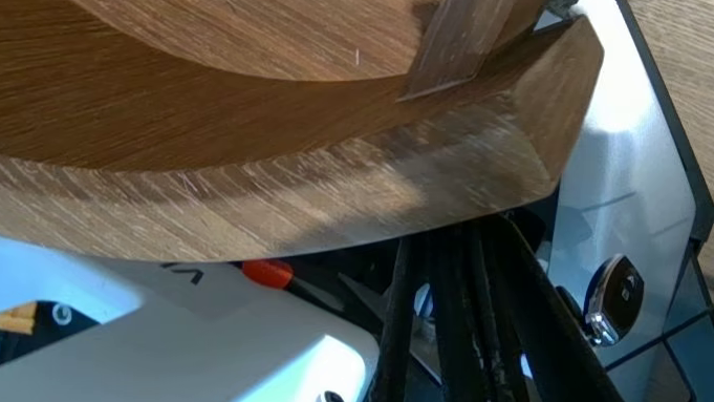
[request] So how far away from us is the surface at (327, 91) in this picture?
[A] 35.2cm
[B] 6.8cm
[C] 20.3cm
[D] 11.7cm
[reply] C
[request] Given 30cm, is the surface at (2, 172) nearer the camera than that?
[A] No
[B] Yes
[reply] B
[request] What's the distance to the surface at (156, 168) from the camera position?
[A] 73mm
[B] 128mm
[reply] B
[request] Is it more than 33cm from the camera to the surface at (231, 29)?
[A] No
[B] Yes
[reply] A
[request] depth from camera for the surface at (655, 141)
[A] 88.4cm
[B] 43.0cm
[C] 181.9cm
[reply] B
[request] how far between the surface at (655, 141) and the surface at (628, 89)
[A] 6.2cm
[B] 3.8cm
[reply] B
